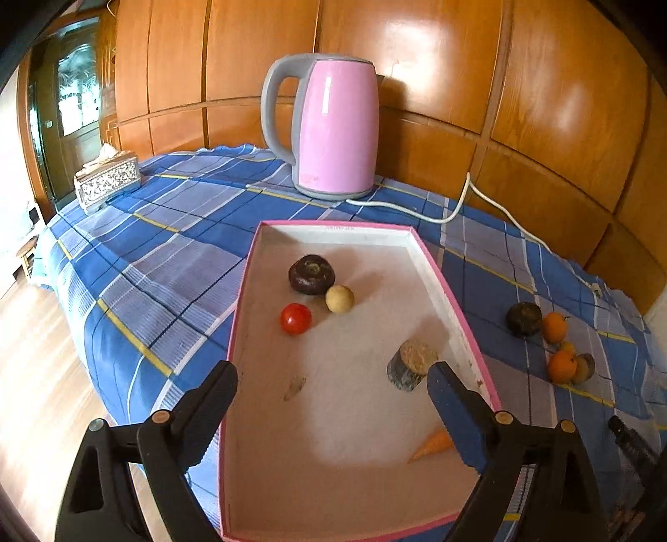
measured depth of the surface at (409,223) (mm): 369
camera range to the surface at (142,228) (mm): 326
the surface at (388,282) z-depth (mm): 269
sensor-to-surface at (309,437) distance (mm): 152
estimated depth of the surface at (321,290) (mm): 235
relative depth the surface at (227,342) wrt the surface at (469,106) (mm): -153
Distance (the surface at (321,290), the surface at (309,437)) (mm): 129
